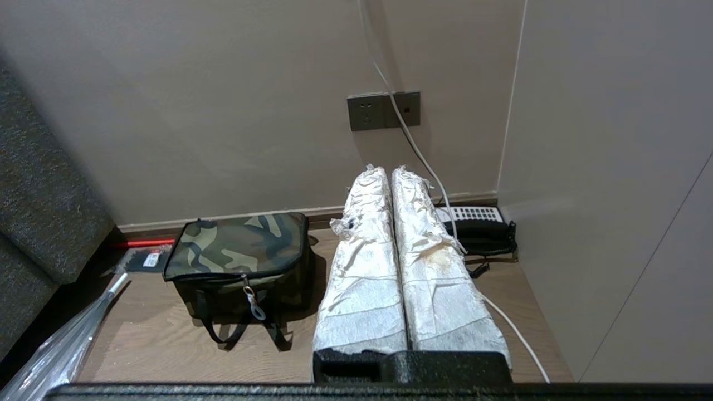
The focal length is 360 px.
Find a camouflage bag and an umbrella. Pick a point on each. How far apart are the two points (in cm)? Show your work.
Camouflage bag: at (238, 270), depth ≈ 78.7 cm
Umbrella: at (53, 366), depth ≈ 79.9 cm
Gap across the image ≈ 47.3 cm
Depth gap = 79.9 - 78.7 = 1.2 cm
Total distance = √(gap across the image² + depth gap²) = √(47.3² + 1.2²) = 47.3 cm
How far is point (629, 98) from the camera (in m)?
0.478
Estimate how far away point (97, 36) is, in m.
0.763
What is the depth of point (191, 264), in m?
0.804
